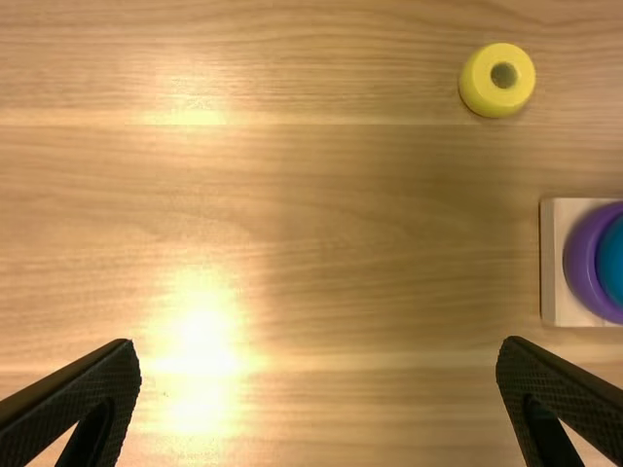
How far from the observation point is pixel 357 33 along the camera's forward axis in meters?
0.261

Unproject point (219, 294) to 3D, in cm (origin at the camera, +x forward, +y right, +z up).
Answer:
(25.1, -6.3, -4.1)

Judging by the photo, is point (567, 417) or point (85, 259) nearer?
point (567, 417)

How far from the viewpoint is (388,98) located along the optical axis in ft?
0.856

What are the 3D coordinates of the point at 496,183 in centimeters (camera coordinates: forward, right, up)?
(26.4, 12.7, 3.4)

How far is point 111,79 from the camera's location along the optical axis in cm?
25.0

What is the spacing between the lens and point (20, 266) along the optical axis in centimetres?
24.4

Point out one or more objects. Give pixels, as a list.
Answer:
- yellow ring [496, 80]

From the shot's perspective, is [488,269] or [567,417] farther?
[488,269]

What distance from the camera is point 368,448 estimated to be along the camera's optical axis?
253 mm

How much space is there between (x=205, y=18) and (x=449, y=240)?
22.4cm

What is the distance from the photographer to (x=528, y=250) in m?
0.264

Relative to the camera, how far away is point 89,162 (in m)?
0.248

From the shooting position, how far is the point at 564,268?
0.243 metres

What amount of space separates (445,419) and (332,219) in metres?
0.157

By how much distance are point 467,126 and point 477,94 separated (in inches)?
0.91

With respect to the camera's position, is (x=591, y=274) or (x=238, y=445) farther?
(x=238, y=445)

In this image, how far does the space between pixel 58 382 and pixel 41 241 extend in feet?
0.738
